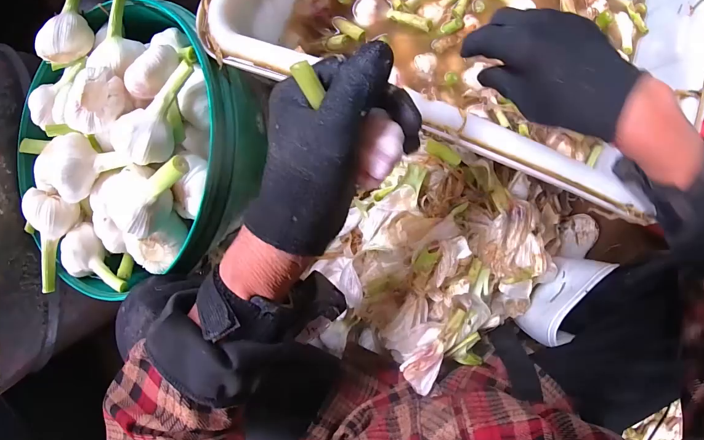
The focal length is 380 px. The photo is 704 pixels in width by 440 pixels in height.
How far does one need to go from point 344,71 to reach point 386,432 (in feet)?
0.78

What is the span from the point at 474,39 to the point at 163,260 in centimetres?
33.7

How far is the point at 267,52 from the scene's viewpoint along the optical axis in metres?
0.29

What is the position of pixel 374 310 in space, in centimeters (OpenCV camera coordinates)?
(2.2, 9.5, 39.0)

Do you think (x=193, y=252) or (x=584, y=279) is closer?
(x=193, y=252)

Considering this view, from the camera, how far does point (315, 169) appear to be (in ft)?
0.58

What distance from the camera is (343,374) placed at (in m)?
0.37

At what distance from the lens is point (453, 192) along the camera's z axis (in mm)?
422

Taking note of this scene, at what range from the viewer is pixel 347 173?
188 millimetres

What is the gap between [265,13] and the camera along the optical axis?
357 mm

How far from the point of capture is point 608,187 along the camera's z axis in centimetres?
28.0

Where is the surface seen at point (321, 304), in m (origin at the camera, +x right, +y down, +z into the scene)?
(-0.022, 0.056, 0.252)

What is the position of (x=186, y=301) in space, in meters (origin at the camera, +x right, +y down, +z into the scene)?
(-0.112, 0.054, 0.232)

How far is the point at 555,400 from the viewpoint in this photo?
12.85 inches

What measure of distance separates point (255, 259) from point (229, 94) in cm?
18.5

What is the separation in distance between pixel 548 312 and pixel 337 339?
0.896 feet

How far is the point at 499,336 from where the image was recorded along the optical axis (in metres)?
0.43

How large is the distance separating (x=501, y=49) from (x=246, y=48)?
20.5 cm

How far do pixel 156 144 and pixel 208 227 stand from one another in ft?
0.28
